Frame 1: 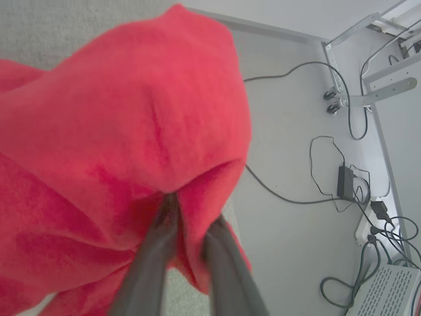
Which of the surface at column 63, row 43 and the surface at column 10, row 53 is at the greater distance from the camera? the surface at column 63, row 43
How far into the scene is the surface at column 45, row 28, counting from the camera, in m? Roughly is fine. 0.17 meters
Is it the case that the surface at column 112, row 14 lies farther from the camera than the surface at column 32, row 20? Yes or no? yes
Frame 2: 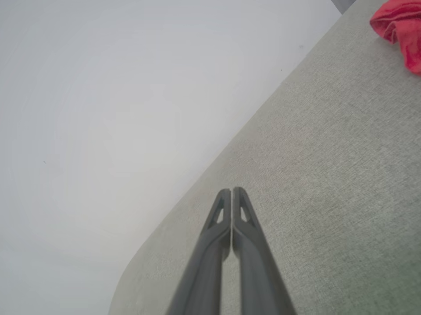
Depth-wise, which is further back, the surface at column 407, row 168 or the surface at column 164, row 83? the surface at column 164, row 83
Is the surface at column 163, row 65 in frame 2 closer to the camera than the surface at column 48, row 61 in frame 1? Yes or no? no
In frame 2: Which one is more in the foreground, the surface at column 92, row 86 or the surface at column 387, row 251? the surface at column 387, row 251
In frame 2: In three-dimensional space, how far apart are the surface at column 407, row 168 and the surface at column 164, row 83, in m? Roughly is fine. 0.50 meters
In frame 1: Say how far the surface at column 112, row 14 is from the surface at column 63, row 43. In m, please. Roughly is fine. 0.08 meters
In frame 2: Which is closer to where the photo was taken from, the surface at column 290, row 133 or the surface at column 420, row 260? the surface at column 420, row 260
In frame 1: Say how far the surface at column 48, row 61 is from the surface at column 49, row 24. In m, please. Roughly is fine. 0.04 meters
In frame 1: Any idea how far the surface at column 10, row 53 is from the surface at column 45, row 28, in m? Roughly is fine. 0.04 meters
